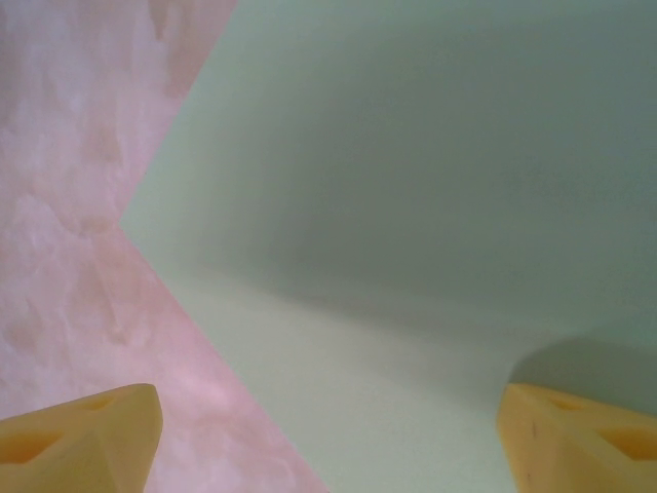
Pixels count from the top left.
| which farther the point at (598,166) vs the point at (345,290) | the point at (345,290) |
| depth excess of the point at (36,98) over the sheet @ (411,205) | 6 cm |
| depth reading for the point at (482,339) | 9 cm |
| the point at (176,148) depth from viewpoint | 13 cm |
